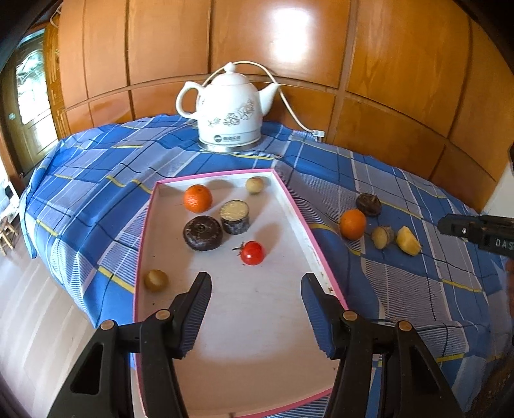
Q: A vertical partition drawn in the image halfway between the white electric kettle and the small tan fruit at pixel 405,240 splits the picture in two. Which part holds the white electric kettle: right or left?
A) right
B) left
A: B) left
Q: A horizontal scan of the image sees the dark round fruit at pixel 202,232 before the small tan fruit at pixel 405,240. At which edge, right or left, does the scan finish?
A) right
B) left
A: A) right
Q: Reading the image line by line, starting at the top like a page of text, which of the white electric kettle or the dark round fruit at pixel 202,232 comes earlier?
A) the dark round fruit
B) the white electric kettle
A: B) the white electric kettle
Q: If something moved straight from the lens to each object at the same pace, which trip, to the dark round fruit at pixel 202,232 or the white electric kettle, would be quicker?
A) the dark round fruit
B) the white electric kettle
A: A) the dark round fruit
